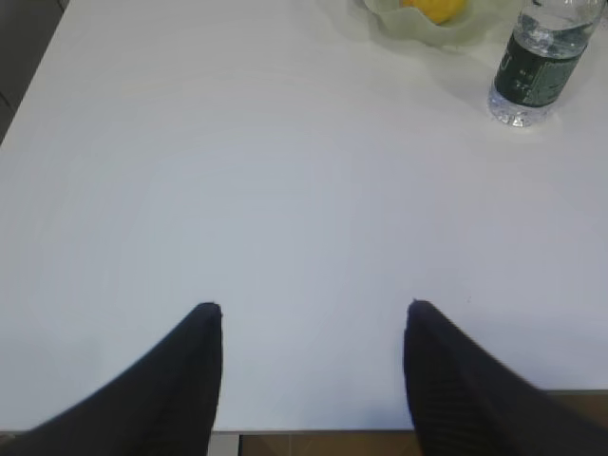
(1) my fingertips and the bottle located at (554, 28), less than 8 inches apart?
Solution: no
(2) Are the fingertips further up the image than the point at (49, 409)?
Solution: yes
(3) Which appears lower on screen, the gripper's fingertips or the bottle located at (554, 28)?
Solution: the gripper's fingertips
